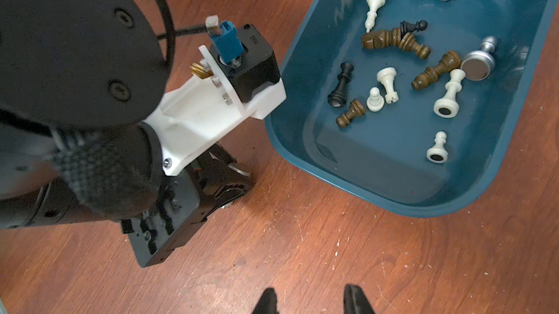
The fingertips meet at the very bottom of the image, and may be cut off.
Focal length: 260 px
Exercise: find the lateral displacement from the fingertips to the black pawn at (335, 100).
Right: 0.6 inches.
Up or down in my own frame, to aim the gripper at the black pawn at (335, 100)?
Up.
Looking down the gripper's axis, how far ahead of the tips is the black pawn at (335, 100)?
7.1 inches.
